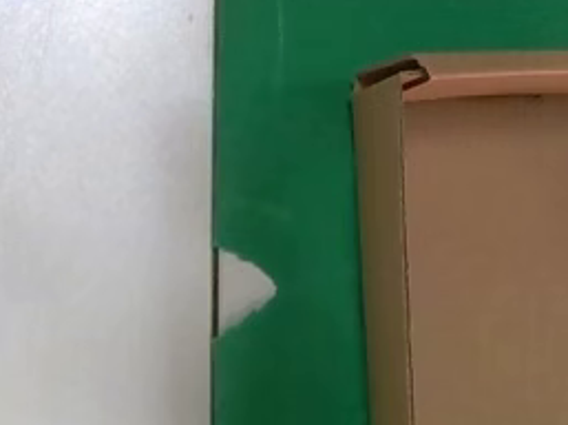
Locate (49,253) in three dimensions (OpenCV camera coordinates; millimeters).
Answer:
(-63, 11, 253)

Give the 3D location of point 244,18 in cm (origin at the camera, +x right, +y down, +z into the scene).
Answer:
(-1.1, -5.6, 25.6)

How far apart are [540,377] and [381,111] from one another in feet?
0.361

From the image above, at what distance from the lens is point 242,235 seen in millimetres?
259

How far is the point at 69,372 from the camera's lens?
25.5 centimetres

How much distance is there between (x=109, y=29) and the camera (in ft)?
0.827

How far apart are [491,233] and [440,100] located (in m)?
0.045

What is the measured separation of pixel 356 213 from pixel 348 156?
0.017 m

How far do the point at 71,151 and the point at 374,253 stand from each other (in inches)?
3.47

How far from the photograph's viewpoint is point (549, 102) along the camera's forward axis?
0.269 metres

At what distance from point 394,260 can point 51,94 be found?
0.105m

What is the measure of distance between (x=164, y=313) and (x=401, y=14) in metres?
0.112

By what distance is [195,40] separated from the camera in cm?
25.5

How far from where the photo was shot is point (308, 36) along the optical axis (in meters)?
0.258

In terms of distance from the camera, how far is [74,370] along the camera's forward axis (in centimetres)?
25.5

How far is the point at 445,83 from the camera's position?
20.7 centimetres

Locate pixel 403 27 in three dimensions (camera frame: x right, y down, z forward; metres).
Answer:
(0.037, -0.057, 0.262)

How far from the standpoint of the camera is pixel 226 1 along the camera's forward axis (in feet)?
0.837
